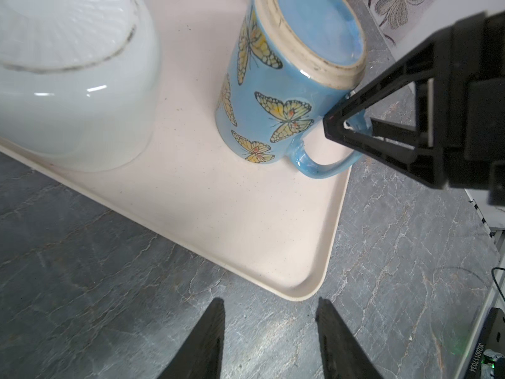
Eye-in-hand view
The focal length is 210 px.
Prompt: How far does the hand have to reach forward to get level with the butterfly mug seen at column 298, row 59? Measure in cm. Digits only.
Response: 6.9

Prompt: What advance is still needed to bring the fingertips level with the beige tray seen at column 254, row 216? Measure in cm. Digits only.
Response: 10.1

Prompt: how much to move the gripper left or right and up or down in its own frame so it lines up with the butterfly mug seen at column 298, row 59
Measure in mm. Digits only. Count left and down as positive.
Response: [-15, -94]

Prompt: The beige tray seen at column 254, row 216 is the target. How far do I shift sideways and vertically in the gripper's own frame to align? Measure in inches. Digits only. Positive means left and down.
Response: [0.6, 0.9]

